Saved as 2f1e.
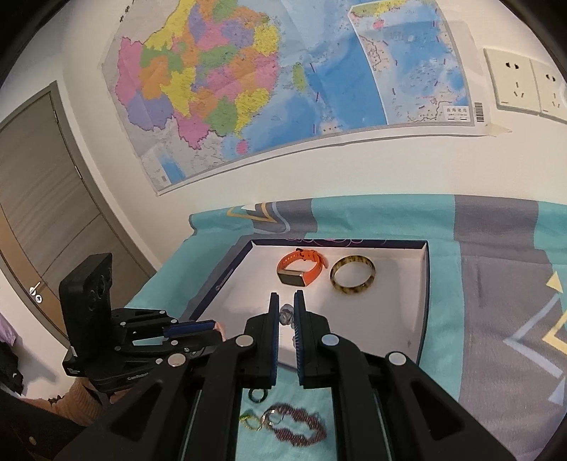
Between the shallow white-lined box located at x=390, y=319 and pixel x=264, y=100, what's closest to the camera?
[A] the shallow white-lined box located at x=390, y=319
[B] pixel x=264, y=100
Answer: [A] the shallow white-lined box located at x=390, y=319
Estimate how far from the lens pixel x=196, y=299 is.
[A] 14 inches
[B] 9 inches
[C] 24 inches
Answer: [A] 14 inches
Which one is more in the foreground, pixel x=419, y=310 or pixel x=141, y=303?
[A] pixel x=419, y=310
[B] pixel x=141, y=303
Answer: [A] pixel x=419, y=310
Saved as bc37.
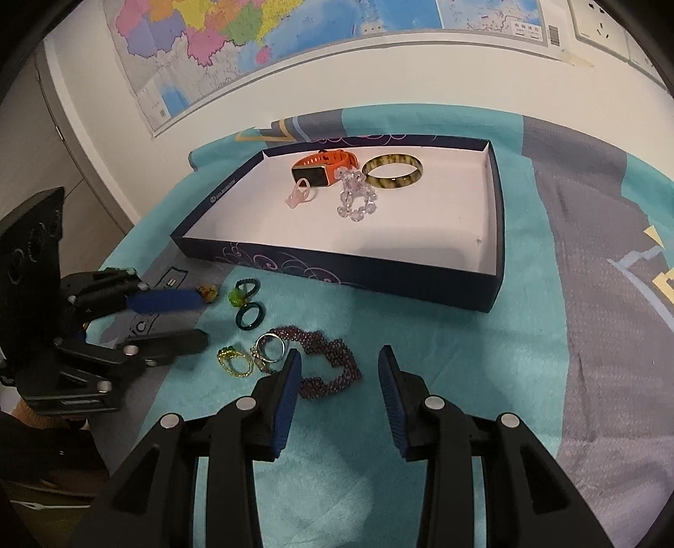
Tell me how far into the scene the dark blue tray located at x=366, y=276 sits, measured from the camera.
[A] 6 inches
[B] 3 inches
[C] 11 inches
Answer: [A] 6 inches
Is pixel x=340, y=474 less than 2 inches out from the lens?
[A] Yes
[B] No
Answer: [B] No
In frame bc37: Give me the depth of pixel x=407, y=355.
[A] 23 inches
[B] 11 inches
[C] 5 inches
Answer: [C] 5 inches
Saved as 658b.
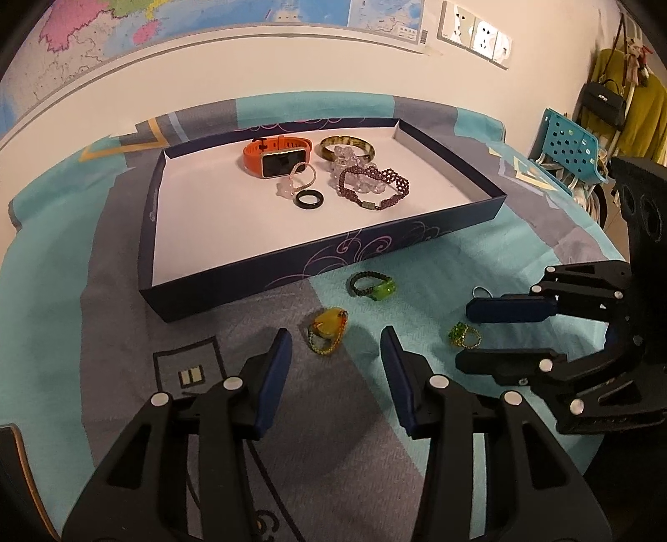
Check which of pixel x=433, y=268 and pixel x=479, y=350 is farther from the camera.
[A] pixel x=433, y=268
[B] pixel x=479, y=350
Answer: [A] pixel x=433, y=268
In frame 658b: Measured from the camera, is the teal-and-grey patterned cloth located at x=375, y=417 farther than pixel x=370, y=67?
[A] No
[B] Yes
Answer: [A] No
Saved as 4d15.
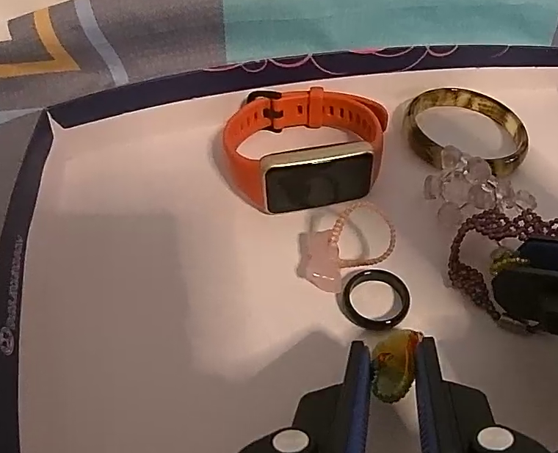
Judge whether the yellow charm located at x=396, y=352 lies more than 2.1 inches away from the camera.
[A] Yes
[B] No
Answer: [A] Yes
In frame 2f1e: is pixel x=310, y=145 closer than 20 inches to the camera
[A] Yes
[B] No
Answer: [A] Yes
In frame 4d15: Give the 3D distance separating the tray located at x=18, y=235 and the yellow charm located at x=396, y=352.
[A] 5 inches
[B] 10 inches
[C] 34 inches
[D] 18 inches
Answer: [A] 5 inches
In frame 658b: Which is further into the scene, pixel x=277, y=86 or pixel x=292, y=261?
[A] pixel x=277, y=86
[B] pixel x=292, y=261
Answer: [A] pixel x=277, y=86
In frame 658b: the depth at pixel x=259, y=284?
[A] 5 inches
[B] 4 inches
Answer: [A] 5 inches
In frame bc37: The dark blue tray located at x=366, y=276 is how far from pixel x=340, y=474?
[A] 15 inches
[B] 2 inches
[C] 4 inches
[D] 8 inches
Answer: [C] 4 inches
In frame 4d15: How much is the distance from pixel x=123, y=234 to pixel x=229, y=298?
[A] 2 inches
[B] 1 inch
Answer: [A] 2 inches
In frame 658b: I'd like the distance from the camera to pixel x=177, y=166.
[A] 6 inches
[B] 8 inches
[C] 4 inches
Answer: [B] 8 inches
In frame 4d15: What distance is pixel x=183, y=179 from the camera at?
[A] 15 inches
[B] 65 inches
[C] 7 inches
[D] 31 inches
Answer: [C] 7 inches
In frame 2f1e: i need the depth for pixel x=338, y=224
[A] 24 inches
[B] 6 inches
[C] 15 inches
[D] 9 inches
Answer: [C] 15 inches
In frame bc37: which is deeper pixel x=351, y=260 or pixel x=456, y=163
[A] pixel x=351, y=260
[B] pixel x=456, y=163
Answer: [B] pixel x=456, y=163
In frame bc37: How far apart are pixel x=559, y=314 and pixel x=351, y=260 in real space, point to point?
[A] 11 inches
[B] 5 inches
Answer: [B] 5 inches
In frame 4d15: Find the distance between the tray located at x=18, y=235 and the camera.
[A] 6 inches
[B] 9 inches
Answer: [A] 6 inches
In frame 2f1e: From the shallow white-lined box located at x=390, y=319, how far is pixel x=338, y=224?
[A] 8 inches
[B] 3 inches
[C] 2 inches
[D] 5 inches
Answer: [A] 8 inches
